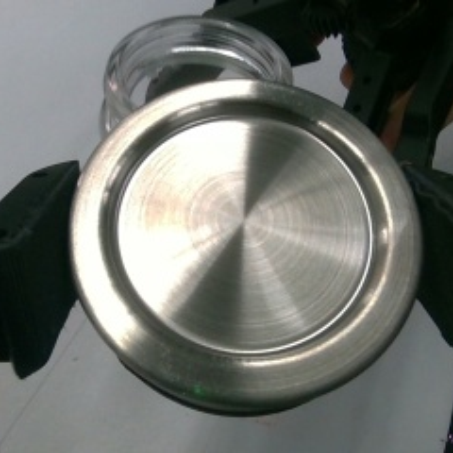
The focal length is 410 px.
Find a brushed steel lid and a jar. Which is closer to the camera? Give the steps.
Brushed steel lid: at (244, 221), depth: about 8.6 cm
Jar: at (184, 51), depth: about 16.3 cm
Compare the depths: 8.6 < 16.3
Closer: brushed steel lid
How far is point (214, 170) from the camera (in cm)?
9.0
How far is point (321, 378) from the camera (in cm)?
7.3
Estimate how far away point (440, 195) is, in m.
0.087
